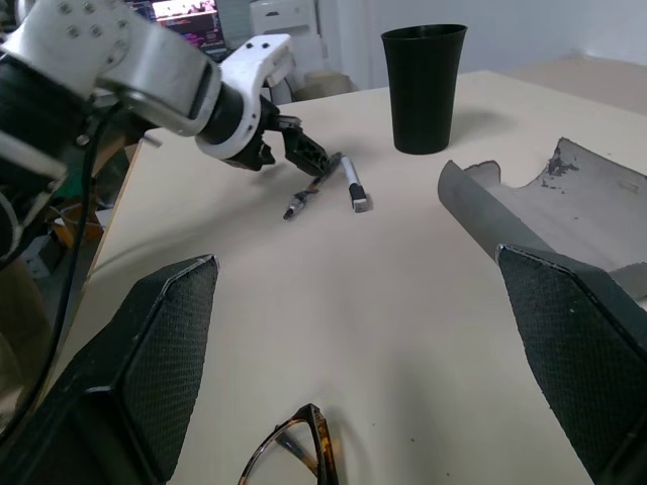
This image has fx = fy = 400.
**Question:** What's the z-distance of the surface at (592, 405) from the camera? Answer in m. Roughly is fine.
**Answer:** 0.07 m.

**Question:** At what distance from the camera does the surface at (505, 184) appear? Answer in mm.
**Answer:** 350 mm.

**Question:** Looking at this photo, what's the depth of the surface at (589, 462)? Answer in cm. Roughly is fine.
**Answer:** 7 cm.

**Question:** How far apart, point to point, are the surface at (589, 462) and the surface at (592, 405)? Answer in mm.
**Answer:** 10 mm.

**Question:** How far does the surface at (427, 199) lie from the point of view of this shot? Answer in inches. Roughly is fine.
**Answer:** 14 in.

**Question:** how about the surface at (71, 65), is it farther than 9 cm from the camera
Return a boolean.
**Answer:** True

